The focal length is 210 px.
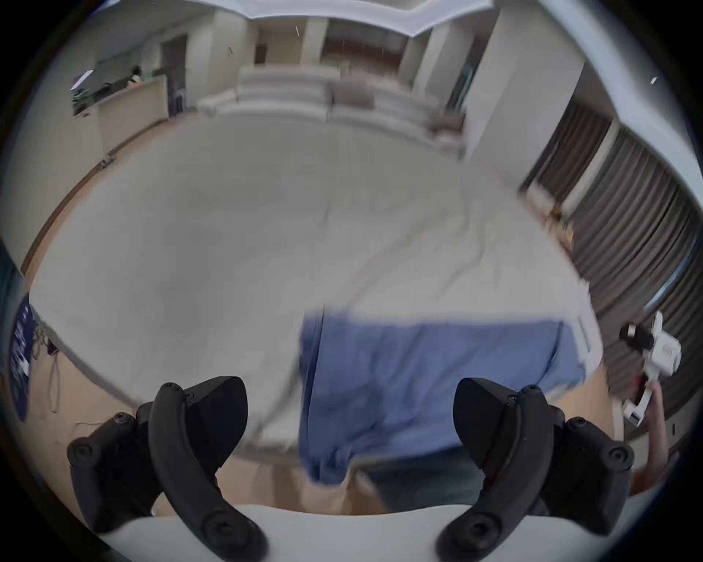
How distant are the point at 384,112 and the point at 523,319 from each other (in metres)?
2.410

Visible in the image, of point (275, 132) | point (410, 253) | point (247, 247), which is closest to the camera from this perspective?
point (247, 247)

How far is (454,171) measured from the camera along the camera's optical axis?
82.3cm

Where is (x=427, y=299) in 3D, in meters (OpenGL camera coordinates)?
(0.121, -0.028, -0.315)

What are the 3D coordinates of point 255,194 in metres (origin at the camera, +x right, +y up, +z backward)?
(-0.187, 0.170, -0.355)

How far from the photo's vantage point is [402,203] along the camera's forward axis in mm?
462

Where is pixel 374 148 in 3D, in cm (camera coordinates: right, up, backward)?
(8.8, 50.8, -68.3)

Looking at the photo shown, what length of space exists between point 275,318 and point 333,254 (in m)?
0.131

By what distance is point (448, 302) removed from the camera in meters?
0.323

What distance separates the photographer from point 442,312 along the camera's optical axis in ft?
1.013

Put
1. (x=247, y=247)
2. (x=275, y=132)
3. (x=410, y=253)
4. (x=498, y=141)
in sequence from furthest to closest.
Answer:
1. (x=498, y=141)
2. (x=275, y=132)
3. (x=410, y=253)
4. (x=247, y=247)

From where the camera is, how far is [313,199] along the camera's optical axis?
0.383 m

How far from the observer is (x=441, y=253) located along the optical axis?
391 millimetres

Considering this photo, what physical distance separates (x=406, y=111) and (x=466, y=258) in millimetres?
2373

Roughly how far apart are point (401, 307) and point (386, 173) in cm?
43.4

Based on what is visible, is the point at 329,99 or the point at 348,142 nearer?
the point at 348,142

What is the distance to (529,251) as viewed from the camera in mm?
572

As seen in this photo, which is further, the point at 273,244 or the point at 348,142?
the point at 348,142

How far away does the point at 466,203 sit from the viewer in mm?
598

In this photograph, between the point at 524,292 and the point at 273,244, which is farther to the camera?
the point at 524,292

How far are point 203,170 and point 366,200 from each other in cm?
40.9

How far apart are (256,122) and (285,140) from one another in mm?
340

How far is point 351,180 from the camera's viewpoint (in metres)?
0.463
